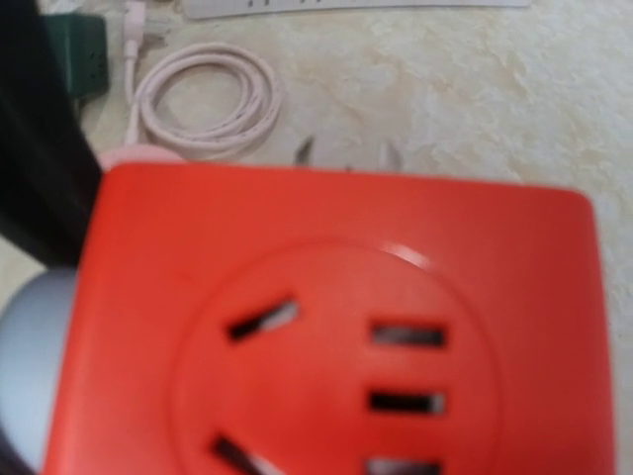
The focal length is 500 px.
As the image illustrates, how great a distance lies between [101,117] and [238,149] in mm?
110

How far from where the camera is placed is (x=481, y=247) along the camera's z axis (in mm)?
50

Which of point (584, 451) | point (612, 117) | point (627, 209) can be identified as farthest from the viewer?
point (612, 117)

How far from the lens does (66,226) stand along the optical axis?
0.08 metres

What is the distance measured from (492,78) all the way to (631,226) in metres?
0.15

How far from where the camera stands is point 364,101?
36.0 centimetres

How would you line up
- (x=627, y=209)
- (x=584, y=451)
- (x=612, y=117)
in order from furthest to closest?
(x=612, y=117) > (x=627, y=209) > (x=584, y=451)

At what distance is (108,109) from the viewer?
1.161 ft

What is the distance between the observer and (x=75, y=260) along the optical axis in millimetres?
91

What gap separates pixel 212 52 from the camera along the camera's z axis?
37.5 centimetres

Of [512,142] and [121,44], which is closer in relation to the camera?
[512,142]

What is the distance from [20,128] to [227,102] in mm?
301

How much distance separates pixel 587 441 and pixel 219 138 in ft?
1.07

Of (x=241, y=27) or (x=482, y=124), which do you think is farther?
(x=241, y=27)

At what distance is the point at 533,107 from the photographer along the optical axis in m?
0.36

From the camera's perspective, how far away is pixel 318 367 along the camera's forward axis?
1.81 inches

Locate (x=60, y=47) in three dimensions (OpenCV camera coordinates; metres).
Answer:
(-0.163, -0.124, 0.296)

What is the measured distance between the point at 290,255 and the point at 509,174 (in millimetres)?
324

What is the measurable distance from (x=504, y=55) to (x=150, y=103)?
0.28 meters

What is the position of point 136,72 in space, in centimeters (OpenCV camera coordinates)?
(-13.5, -12.8, 36.9)

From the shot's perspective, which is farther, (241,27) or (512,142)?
(241,27)

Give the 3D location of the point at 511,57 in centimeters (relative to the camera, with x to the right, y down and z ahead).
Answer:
(16.3, -14.7, 38.2)

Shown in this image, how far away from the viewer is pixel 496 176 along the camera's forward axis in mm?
338
